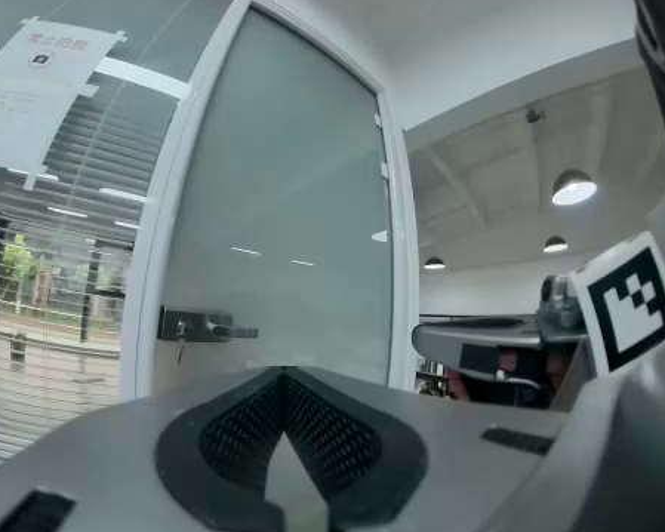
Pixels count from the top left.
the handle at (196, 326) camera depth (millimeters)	424
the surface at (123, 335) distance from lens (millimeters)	287
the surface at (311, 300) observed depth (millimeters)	697
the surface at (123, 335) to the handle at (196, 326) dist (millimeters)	157
